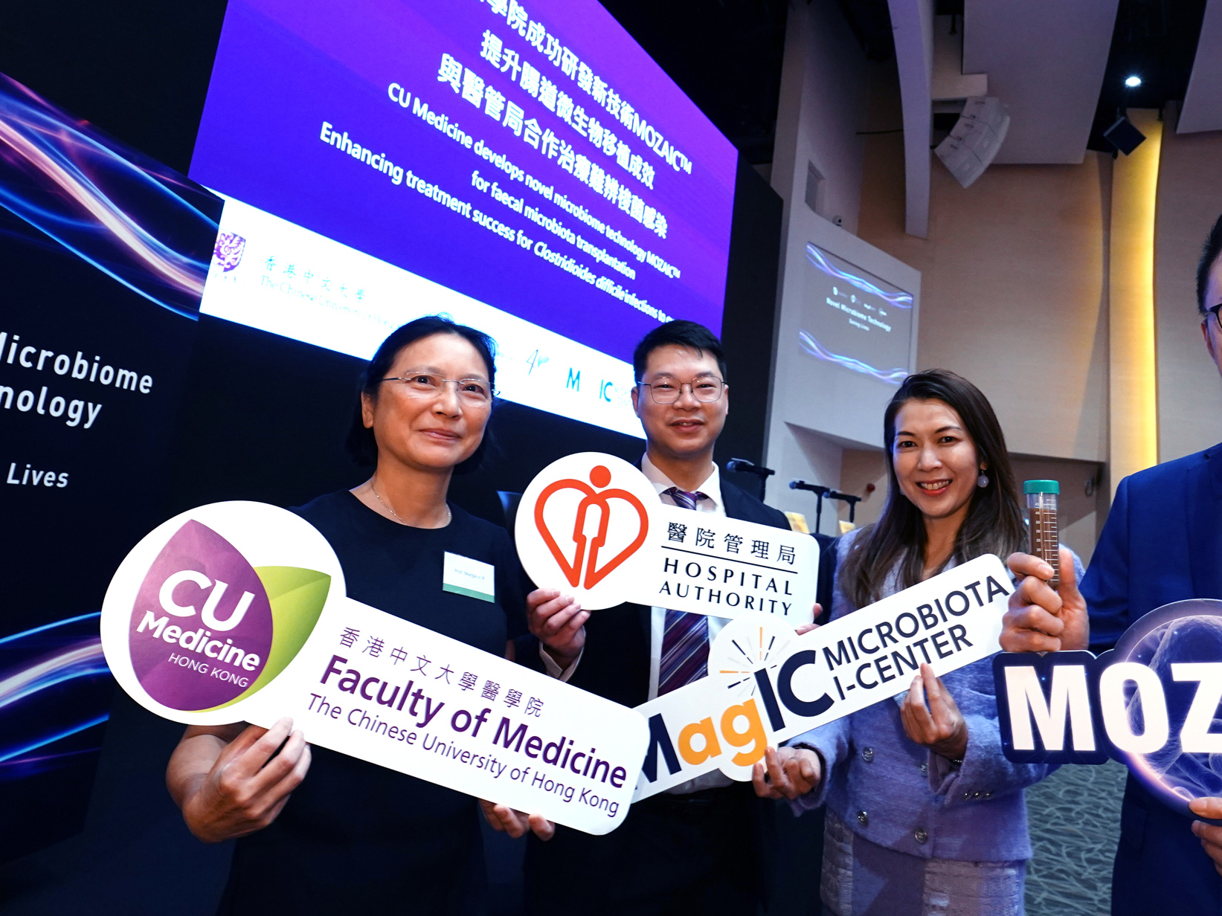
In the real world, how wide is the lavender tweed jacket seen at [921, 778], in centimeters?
43.2 centimeters wide.

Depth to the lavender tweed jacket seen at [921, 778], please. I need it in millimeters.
Somewhere near 1228 millimeters.

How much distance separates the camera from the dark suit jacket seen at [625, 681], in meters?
It's about 1.370 meters away.

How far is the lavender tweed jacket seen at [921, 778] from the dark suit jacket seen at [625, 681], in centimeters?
I get 45.8 centimeters.

